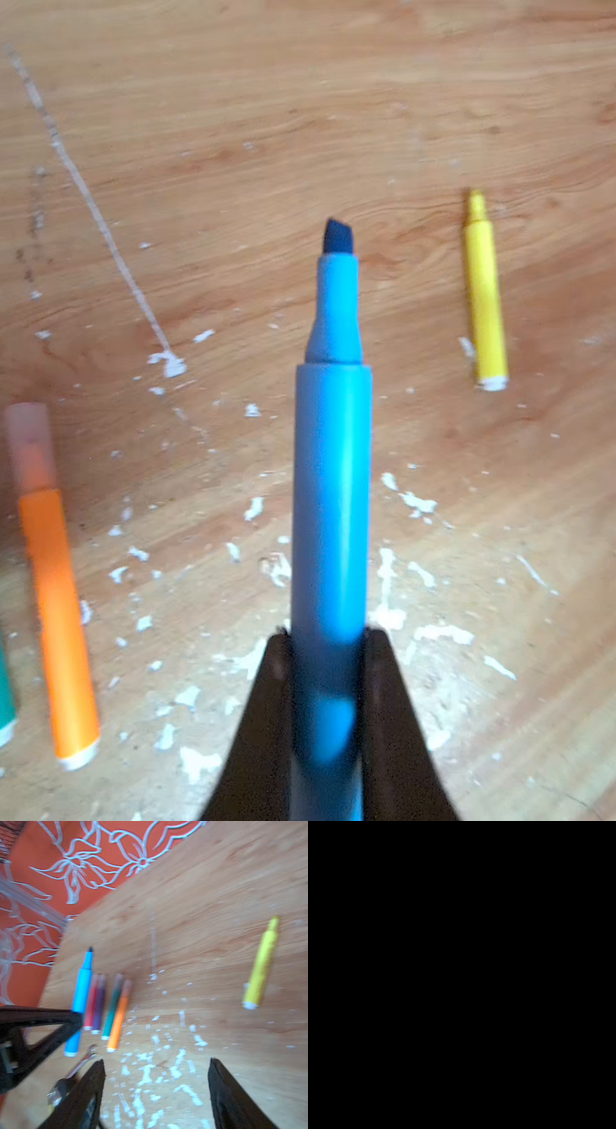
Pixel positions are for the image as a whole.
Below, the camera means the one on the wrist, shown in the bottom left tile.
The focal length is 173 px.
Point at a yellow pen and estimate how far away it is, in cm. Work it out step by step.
Position in the image: (260, 970)
Edges: (249, 1009), (275, 916)
Span in pixels = sqrt((275 - 249)^2 + (1009 - 916)^2) = 97 px
True span ≈ 12.2 cm
Distance from the camera = focal length * true span / span in pixels = 173 * 12.2 / 97 = 21.8 cm
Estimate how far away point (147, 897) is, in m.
0.466
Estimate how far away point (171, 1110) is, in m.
0.229
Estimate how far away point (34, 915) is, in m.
0.755
